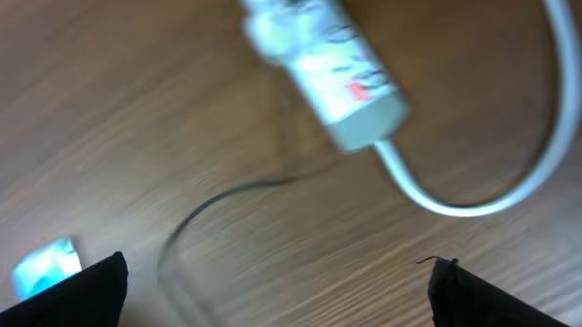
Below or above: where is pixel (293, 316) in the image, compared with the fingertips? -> Pixel (293, 316) appears below the fingertips in the image.
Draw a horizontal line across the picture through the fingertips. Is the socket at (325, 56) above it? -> Yes.
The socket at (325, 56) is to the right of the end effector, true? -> Yes
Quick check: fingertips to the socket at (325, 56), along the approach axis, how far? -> Roughly 0.234 metres ahead of the tips.
